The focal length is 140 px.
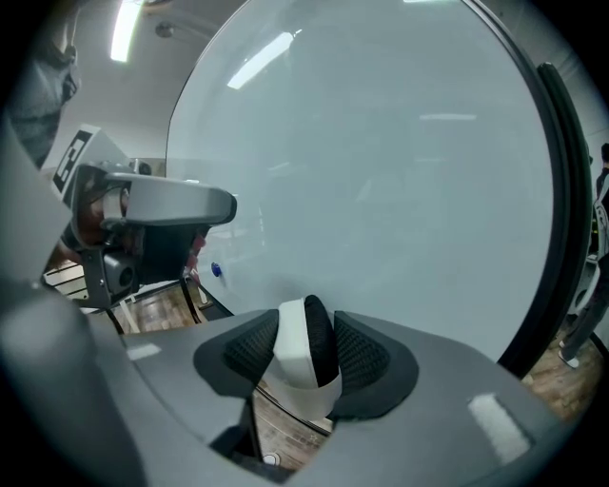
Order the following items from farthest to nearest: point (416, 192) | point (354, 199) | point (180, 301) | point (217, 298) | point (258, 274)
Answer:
point (180, 301), point (217, 298), point (258, 274), point (354, 199), point (416, 192)

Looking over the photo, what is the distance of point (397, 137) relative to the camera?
0.070 m

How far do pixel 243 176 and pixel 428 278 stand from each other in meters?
0.214

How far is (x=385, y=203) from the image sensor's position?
0.085 meters

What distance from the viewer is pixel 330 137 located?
96mm

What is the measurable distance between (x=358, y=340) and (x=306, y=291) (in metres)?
0.073

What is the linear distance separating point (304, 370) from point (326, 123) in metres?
0.185

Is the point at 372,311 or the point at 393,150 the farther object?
the point at 372,311

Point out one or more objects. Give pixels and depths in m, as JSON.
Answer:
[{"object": "eraser", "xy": [304, 347], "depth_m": 0.084}]

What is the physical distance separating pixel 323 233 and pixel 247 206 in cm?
10.9

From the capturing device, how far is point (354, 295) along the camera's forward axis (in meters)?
0.109

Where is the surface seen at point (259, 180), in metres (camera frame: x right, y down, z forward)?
(-0.052, -0.070, 0.150)

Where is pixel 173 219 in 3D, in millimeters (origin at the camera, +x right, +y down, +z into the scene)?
(-83, -15, 71)

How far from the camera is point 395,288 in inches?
3.53

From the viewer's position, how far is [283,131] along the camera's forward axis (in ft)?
0.390

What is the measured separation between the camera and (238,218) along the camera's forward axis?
188 millimetres

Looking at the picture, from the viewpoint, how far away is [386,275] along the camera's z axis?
3.63 inches

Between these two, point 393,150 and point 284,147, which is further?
point 284,147
